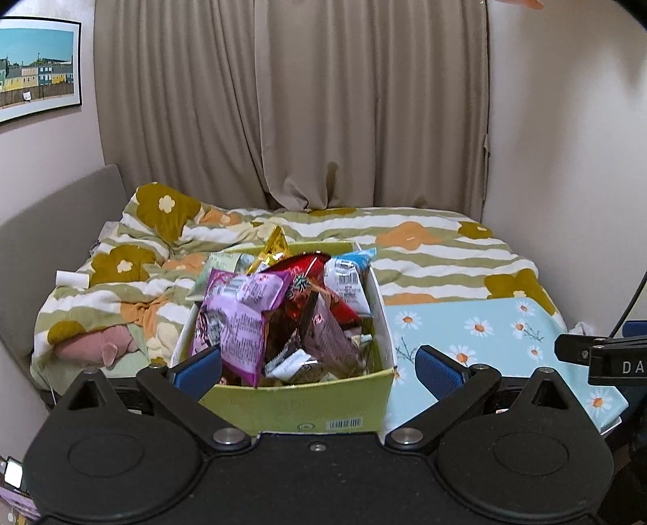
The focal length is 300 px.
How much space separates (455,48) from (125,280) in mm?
1873

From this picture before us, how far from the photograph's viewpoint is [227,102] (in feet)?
4.198

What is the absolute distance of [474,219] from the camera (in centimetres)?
159.3

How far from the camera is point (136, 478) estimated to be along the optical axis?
0.040 metres

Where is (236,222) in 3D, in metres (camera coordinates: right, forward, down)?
(-0.386, 1.376, -0.278)

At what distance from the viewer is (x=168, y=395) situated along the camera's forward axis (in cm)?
7.5

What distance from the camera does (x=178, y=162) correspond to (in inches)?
56.64

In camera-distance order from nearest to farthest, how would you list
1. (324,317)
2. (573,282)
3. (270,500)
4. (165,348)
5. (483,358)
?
1. (270,500)
2. (324,317)
3. (483,358)
4. (165,348)
5. (573,282)

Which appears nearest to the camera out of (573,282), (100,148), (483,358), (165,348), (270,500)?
(270,500)

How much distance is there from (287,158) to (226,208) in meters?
0.473

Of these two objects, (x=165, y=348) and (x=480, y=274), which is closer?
(x=165, y=348)

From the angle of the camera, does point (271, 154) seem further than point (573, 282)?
Yes

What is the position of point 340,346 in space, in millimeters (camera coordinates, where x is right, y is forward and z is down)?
(24, 314, 70)

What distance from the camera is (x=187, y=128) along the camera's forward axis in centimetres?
133.7

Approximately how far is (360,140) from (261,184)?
0.577 metres

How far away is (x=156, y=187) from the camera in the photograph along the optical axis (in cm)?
116.1

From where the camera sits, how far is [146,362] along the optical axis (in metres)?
0.724

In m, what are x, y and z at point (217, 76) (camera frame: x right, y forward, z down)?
(-0.508, 1.196, -1.033)

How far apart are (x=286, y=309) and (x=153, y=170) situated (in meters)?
1.554

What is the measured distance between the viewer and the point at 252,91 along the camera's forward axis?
4.029ft

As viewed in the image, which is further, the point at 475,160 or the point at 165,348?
the point at 475,160

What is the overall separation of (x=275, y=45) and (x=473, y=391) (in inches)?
61.12

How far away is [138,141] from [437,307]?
1.668m
